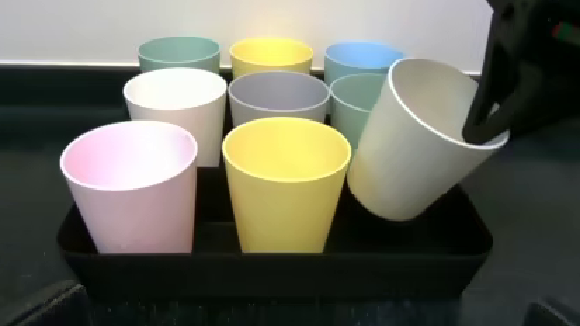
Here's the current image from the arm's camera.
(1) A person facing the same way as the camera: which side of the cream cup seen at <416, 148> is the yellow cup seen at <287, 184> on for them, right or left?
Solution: left
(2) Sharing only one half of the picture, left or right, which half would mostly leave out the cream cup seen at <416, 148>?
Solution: left
